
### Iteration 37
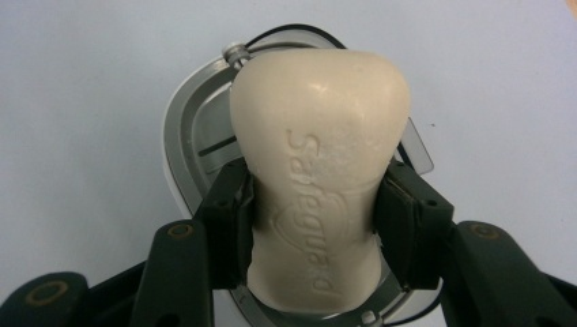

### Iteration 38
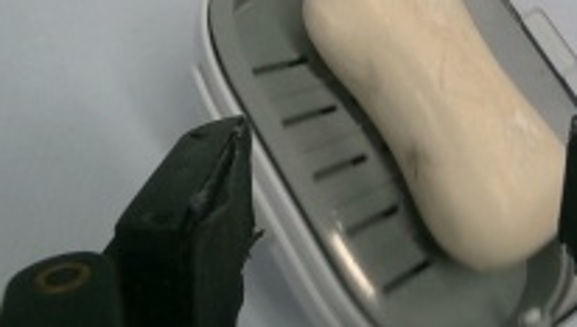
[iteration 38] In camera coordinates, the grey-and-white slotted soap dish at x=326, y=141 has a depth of 170 mm.
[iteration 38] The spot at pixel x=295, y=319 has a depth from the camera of 191 mm.
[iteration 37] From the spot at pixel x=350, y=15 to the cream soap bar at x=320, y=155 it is 136 mm.
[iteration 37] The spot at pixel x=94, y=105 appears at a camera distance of 151 mm.
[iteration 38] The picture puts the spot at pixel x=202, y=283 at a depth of 75 mm.
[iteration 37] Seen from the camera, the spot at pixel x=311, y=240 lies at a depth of 86 mm.
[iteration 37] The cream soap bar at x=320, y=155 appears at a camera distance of 75 mm.
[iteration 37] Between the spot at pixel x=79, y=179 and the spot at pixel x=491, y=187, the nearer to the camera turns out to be the spot at pixel x=79, y=179.
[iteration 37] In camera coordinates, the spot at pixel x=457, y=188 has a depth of 178 mm.
